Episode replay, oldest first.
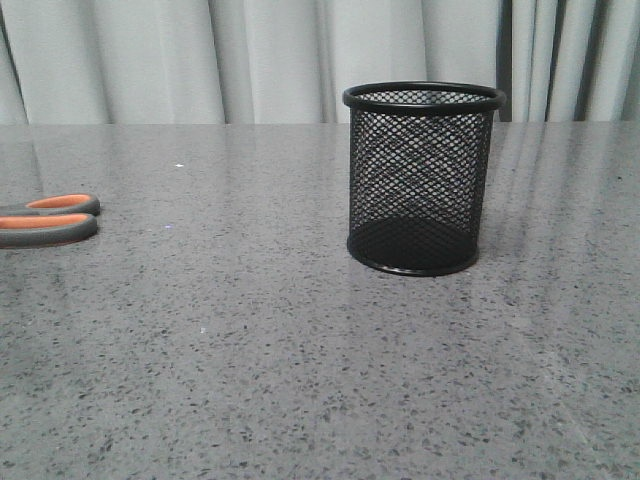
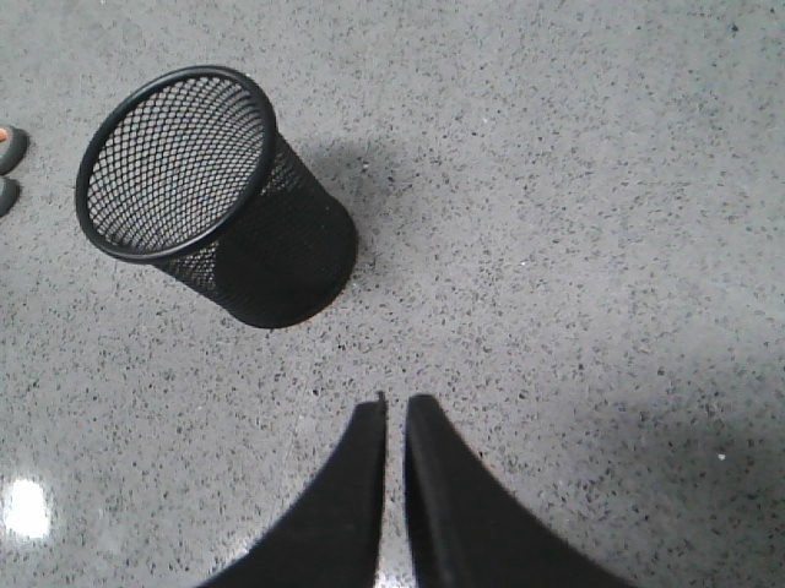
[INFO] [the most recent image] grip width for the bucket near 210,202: 80 mm
